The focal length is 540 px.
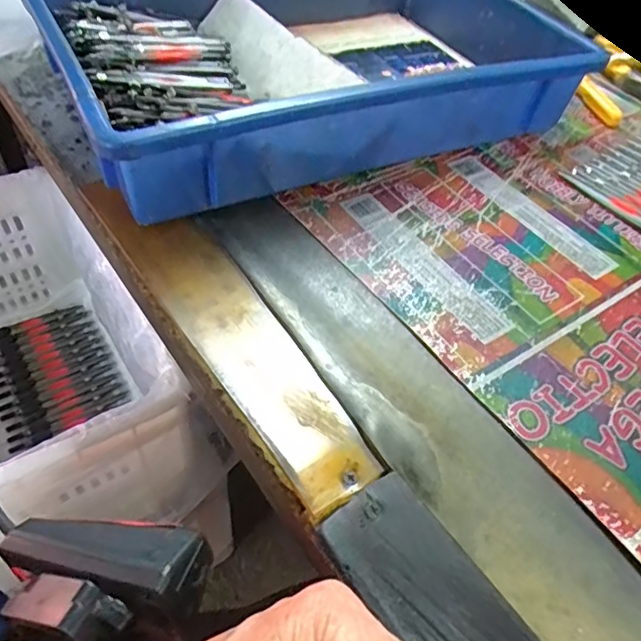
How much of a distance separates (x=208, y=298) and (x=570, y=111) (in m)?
0.42

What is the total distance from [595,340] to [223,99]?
1.036 feet

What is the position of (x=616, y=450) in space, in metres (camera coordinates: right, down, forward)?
(0.159, 0.070, 0.290)

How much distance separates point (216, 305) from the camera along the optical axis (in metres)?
0.33

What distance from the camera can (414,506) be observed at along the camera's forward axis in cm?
24.9

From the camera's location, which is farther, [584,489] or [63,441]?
[63,441]

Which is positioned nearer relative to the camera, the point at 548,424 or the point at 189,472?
the point at 548,424

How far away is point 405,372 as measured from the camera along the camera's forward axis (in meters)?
0.31

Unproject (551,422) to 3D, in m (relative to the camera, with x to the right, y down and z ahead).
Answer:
(0.127, 0.056, 0.297)

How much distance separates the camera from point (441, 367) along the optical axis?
0.32 metres

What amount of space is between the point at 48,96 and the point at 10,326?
328 mm

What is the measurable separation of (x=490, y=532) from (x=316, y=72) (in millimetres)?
364

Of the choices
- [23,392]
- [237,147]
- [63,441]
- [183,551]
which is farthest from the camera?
[23,392]

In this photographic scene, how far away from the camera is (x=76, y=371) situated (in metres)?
0.65

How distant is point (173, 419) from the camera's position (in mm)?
429

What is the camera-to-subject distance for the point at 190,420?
450mm

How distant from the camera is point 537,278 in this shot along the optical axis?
37.3cm

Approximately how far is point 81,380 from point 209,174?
1.281 ft

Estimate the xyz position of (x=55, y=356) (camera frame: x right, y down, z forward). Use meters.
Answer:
(-0.322, 0.044, 0.652)

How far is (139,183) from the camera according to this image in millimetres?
328

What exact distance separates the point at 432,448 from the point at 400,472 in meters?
0.03

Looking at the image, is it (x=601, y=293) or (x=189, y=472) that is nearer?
(x=601, y=293)

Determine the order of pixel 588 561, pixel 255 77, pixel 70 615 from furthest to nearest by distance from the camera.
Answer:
pixel 255 77 > pixel 588 561 > pixel 70 615
